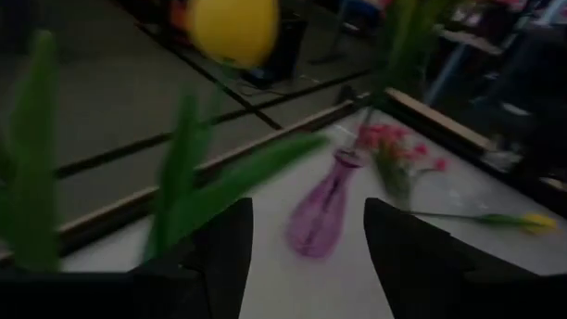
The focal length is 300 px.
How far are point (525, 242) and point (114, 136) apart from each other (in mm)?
1815

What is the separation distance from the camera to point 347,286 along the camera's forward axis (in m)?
0.37

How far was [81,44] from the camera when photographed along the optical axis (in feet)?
7.71

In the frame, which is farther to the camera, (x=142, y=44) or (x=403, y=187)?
(x=142, y=44)

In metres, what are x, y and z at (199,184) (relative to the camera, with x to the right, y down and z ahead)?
(-0.119, 0.035, 0.427)

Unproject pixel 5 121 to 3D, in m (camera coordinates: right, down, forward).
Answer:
(-1.440, -0.194, 1.538)

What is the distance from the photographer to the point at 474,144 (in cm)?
71.1

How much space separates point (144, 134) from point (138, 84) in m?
0.58

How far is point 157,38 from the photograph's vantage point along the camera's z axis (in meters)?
2.73

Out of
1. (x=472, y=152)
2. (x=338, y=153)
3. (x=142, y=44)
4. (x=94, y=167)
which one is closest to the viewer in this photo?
(x=338, y=153)

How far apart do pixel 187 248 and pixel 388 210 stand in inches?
2.36

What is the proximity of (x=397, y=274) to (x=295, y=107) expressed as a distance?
235.5 centimetres

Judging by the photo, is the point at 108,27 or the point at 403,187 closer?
the point at 403,187

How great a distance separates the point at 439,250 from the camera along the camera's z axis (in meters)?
0.07

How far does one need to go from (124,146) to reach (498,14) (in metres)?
2.81

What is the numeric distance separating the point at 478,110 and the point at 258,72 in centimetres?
182.3

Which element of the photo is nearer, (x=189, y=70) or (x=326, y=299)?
(x=326, y=299)

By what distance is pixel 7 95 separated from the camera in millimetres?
1688

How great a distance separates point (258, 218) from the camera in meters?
0.42

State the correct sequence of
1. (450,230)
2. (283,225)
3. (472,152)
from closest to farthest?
(283,225), (450,230), (472,152)

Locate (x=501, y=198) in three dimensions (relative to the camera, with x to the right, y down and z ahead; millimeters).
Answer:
(430, 77, 584)

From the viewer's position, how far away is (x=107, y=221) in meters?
0.35

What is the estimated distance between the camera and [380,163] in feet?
1.86
